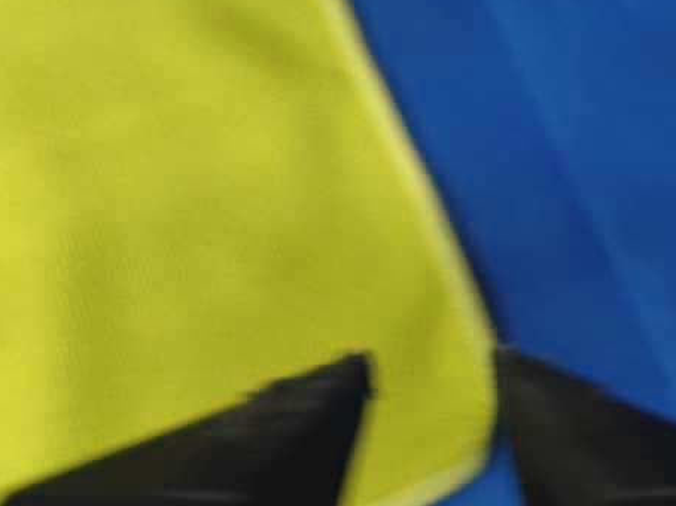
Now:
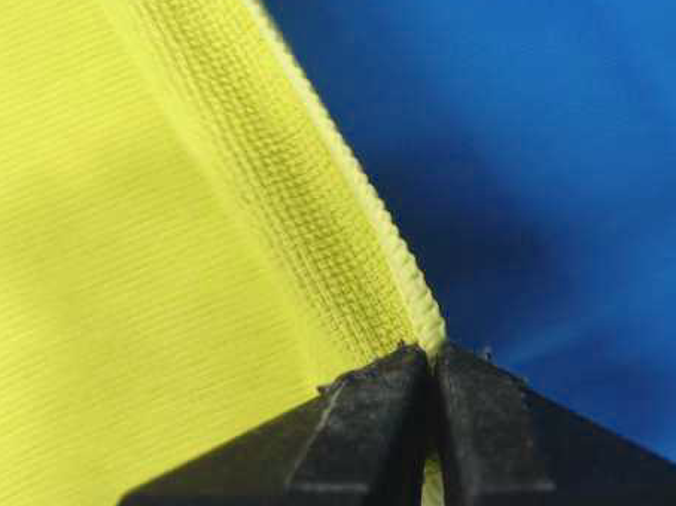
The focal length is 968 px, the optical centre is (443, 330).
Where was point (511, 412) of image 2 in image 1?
on the gripper
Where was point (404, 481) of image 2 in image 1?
on the gripper
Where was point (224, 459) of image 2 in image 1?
on the gripper
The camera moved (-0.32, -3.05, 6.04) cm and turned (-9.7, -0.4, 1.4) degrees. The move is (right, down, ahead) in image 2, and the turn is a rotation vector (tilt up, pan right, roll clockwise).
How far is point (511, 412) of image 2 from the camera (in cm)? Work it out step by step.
Match in image 1: it moves with the camera, so can't triangulate
Estimated depth ≈ 11.5 cm
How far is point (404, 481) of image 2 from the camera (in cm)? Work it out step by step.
Match in image 1: it moves with the camera, so can't triangulate
Estimated depth ≈ 11.7 cm
